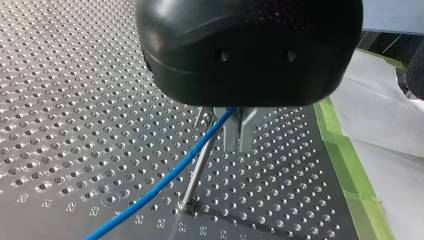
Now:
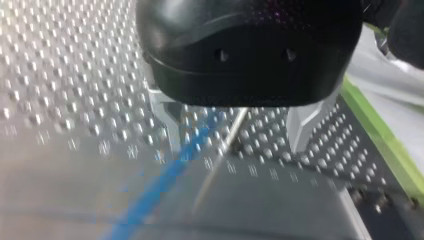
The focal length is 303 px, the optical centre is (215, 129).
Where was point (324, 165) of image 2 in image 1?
[280, 226]
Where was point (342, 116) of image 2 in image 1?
[319, 171]
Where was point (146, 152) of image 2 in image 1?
[106, 212]
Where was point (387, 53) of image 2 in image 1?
[408, 91]
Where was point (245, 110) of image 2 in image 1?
[193, 179]
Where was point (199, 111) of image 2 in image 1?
[168, 169]
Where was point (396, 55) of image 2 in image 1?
[416, 94]
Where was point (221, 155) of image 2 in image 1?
[176, 215]
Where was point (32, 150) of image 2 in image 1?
[12, 210]
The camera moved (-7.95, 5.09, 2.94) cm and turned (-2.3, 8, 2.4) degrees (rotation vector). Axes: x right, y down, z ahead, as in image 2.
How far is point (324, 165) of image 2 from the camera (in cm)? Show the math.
Match in image 1: (280, 226)
Lens distortion: small
Corrected for the turn = (280, 226) rotated by (2.3, -8, -2.4) degrees = (240, 209)
Parallax in x = 240 − 324 = -84 px
Pixels from centre = 240 − 215 = 25 px
Depth = (focal length × move right − pixels from centre × move ahead) ÷ parallax = (303 × (-7.95) − 25 × 2.94) ÷ (-84) = (-2408.85 − 73.5) ÷ (-84) = -2482.35 ÷ (-84) = 29.6 cm
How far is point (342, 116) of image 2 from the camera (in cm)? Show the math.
Match in image 1: (319, 171)
Lens distortion: small
Corrected for the turn = (319, 171) rotated by (2.3, -8, -2.4) degrees = (275, 154)
Parallax in x = 275 − 342 = -67 px
Pixels from centre = 275 − 215 = 60 px
Depth = (focal length × move right − pixels from centre × move ahead) ÷ parallax = (303 × (-7.95) − 60 × 2.94) ÷ (-67) = (-2408.85 − 176.4) ÷ (-67) = -2585.25 ÷ (-67) = 38.6 cm
